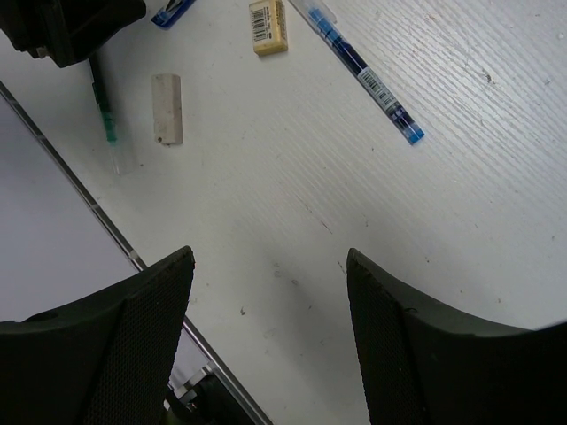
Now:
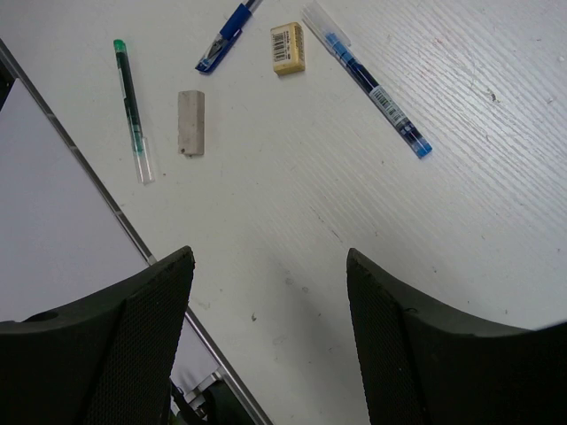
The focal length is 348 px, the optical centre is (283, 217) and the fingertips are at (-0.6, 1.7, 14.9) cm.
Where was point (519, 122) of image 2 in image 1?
[515, 105]
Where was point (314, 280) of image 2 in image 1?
[303, 272]
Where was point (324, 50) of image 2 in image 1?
[308, 28]
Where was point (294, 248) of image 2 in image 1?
[282, 240]
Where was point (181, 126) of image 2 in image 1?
[156, 113]
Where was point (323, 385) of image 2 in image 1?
[316, 377]
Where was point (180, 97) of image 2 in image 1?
[153, 81]
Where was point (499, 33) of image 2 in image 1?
[495, 7]
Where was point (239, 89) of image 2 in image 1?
[217, 72]
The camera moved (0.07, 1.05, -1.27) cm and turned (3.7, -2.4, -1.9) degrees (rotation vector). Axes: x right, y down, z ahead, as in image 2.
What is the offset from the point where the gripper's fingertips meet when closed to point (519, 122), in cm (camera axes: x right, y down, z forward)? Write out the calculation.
In image 1: (515, 105)
Lens distortion: small
Corrected for the turn = (515, 105) rotated by (-3.7, 2.4, 1.9) degrees = (536, 134)
Disparity in x = 536 - 519 = 17 px
Pixels from centre = 536 - 283 = 253 px
Depth = (focal length * move right - pixels from centre * move ahead) / disparity = (348 * 0.07 - 253 * (-1.27)) / 17 = (24.36 - (-321.31)) / 17 = 345.67 / 17 = 20.3 cm
Right of the camera ~ 14.0 cm
Down from the camera ~ -5.6 cm
From the fingertips = (right, down, depth) - fingertips = (14.0, -5.6, 20.3) - (-0.6, 1.7, 14.9) = (14.6, -7.3, 5.4) cm
Between the fingers? no
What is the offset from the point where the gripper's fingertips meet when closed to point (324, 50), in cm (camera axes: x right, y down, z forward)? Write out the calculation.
In image 1: (308, 28)
Lens distortion: small
Corrected for the turn = (308, 28) rotated by (-3.7, 2.4, 1.9) degrees = (327, 57)
Disparity in y = 57 - 50 = 7 px, too small to triangulate
Depth ~ 25.9 cm
Right of the camera ~ 3.1 cm
Down from the camera ~ -12.6 cm
From the fingertips = (right, down, depth) - fingertips = (3.1, -12.6, 25.9) - (-0.6, 1.7, 14.9) = (3.7, -14.3, 11.0) cm
Between the fingers? no
